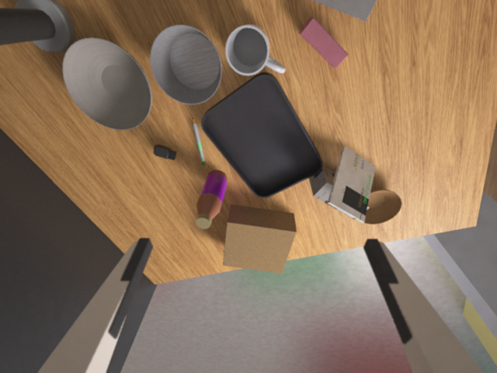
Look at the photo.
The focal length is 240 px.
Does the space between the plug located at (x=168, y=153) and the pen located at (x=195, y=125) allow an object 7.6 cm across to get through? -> Nope
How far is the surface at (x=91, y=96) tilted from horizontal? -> Approx. 35 deg
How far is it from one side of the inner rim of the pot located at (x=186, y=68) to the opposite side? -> Approx. 12.0 cm
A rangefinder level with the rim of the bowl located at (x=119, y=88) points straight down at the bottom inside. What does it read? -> Approx. 4.1 cm
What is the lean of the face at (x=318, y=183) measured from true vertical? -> Approx. 0 deg
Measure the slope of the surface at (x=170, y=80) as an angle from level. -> Approx. 77 deg
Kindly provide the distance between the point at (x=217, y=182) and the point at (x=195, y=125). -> Approx. 13.5 cm
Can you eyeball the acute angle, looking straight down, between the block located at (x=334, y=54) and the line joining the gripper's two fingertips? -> Approx. 39 deg
